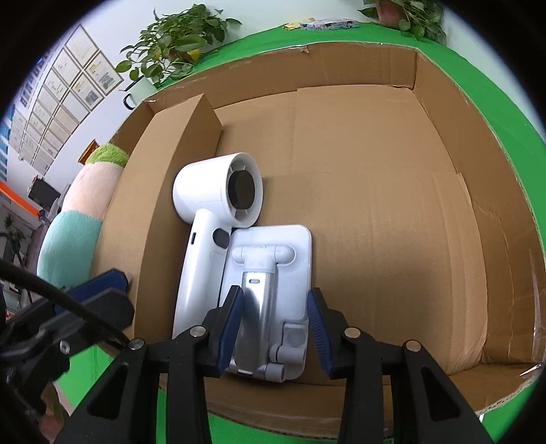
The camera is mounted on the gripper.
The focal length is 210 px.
Prompt: Depth of the open cardboard box @ (375,113) from the viewer?
Response: 19.6 centimeters

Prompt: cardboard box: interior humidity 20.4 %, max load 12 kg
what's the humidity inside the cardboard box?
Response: 20.4 %

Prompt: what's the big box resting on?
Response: it's resting on a bright green surface.

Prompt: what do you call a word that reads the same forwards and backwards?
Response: it's called a palindrome.

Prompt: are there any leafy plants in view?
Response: yes, near the top

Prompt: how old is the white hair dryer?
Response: i can't tell its age from the photo.

